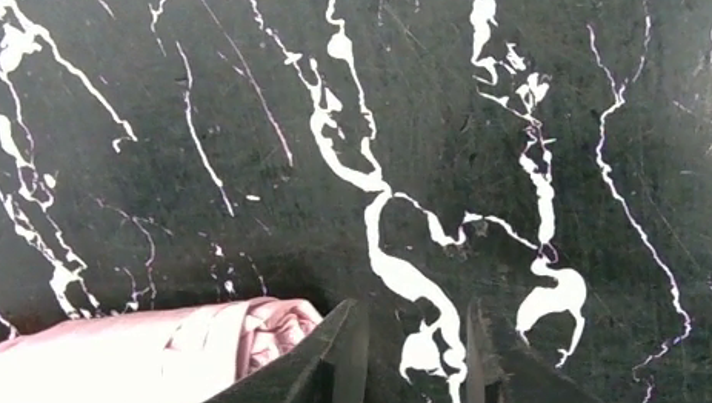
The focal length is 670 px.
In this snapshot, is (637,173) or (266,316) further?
(266,316)

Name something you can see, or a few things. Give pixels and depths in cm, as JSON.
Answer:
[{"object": "umbrella", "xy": [103, 360], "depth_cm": 21.1}]

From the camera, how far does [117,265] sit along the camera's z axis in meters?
0.249

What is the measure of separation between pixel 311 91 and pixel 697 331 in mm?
127

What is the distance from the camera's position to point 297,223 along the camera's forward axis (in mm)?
212

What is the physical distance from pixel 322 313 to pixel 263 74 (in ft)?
0.255

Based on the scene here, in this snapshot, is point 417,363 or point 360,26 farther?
point 417,363

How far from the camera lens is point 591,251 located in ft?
0.578

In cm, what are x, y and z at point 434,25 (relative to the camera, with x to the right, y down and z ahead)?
(2.1, -4.5, 17.2)

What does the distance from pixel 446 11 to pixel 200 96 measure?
8.1 centimetres

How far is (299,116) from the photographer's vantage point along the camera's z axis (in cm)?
19.8

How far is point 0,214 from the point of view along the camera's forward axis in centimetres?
26.2

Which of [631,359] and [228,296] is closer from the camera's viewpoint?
[631,359]

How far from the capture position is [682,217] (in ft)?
0.535

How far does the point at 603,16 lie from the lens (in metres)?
0.154

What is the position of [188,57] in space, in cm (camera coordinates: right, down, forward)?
(-4.8, -4.2, 20.5)

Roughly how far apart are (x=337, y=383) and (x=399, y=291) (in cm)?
9.4

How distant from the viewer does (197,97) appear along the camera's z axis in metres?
0.209
